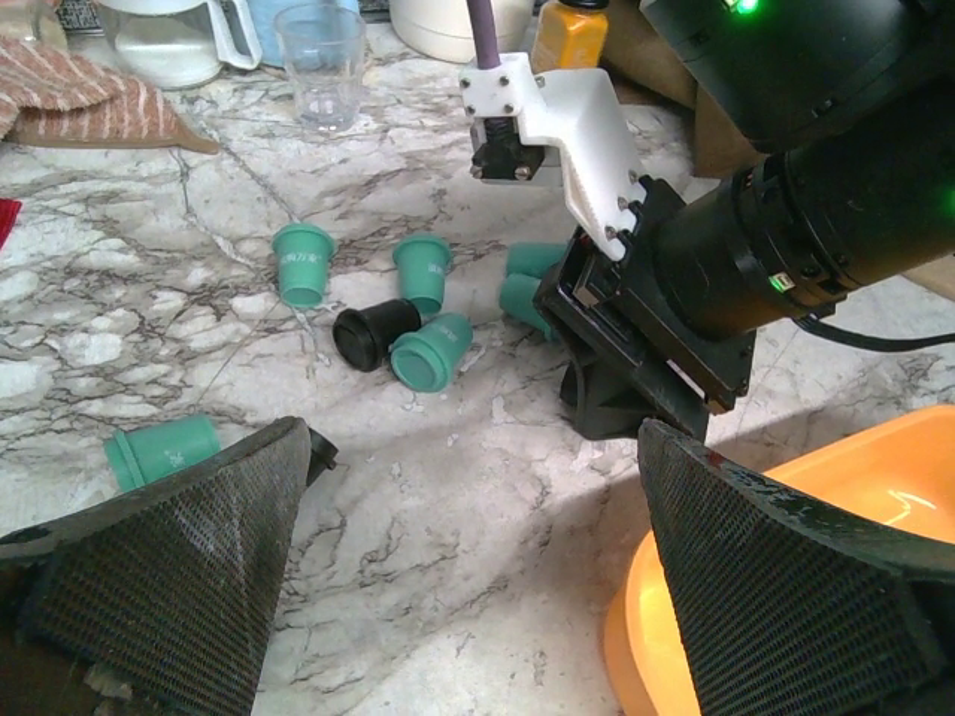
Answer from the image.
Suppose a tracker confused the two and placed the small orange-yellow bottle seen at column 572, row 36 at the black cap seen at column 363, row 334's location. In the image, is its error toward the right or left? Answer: Left
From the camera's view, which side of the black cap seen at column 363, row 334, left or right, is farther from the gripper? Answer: Left
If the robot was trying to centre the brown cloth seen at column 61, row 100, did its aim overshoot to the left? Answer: No
